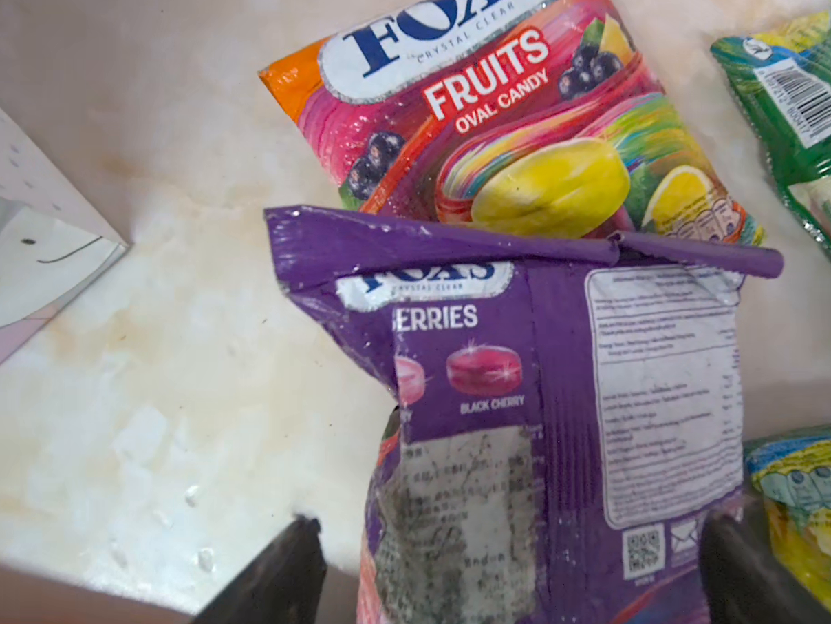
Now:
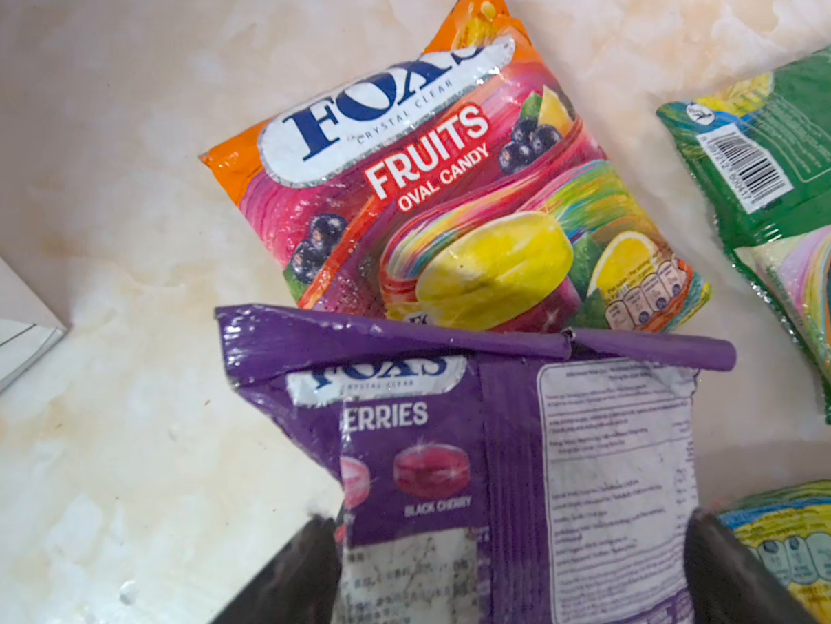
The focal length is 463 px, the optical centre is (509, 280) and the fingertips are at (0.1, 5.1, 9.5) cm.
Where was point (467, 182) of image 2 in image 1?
[525, 106]
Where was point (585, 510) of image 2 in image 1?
[635, 412]
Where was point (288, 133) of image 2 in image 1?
[348, 50]
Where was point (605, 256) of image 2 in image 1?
[661, 188]
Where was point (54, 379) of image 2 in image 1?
[118, 293]
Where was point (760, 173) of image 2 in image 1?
[820, 106]
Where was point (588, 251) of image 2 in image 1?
[645, 181]
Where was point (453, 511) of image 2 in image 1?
[507, 409]
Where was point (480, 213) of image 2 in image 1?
[538, 137]
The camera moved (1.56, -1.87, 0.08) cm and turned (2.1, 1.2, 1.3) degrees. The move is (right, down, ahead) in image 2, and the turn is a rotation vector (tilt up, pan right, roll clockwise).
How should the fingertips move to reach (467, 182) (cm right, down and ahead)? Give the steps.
Match in image 1: (525, 106)
Lens distortion: small, but non-square pixels can throw off triangulation
Estimated depth ≈ 15.9 cm
Right of the camera ≈ -1.5 cm
Down from the camera ≈ -3.1 cm
Offset = (right, down, depth) - fingertips = (-1.5, -3.1, 15.9) - (0.1, 5.1, 9.5) = (-1.6, -8.2, 6.4) cm
Would the fingertips close on that exact spot? no
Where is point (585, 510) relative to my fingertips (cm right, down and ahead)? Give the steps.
Match in image 1: (635, 412)
Lens distortion: small
Corrected for the turn = (635, 412) rotated by (-2.1, -1.2, -1.3) degrees = (629, 427)
Shift in y = 427 - 510 = -83 px
Pixels from centre = 427 - 280 = 147 px
Depth = (focal length · move down - pixels from centre · move ahead) / shift = (463 · (-1.87) - 147 · 0.08) / (-83) = (-865.81 - 11.76) / (-83) = -877.57 / (-83) = 10.6 cm
Right of the camera ≈ 1.7 cm
Down from the camera ≈ 4.9 cm
Offset = (right, down, depth) - fingertips = (1.7, 4.9, 10.6) - (0.1, 5.1, 9.5) = (1.6, -0.2, 1.1) cm
Would the fingertips close on that exact spot? maybe
